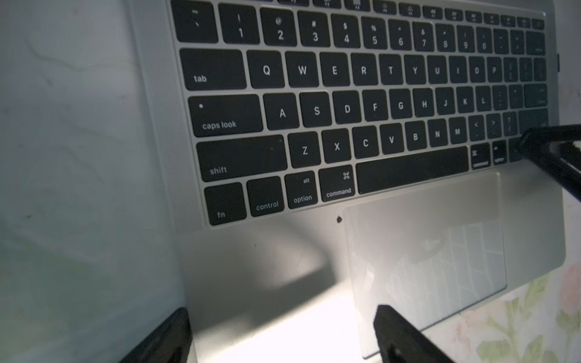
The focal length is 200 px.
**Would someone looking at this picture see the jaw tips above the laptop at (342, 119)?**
No.

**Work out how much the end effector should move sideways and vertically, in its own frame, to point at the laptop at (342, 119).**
3.3cm right, 7.2cm up.

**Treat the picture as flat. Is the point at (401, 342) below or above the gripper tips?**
Below.

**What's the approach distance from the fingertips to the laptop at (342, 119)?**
5.8cm forward.

